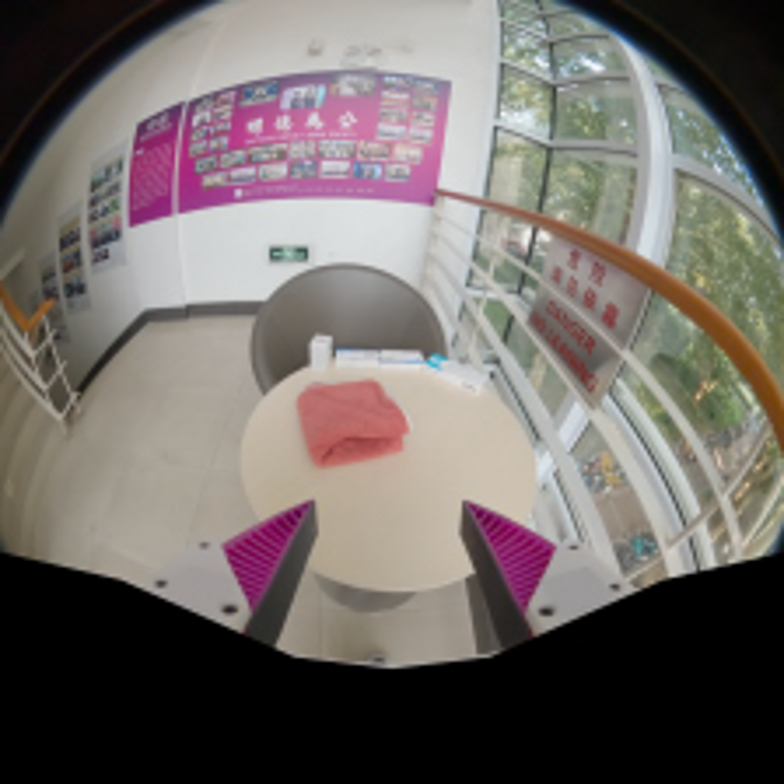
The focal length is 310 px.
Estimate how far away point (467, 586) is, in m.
1.04
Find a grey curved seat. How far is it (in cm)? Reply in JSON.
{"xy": [362, 306], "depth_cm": 132.7}
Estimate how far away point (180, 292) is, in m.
2.27
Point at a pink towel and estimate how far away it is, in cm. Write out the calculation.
Location: (341, 421)
Edge pixels: (305, 429), (401, 410)
Apparent size = √((401 − 305)² + (429 − 410)²) = 98 px
Real size ≈ 17.5 cm
Depth = focal length × real size / apparent size = 310 × 17.5 / 98 = 55.4 cm
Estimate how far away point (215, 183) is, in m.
1.72
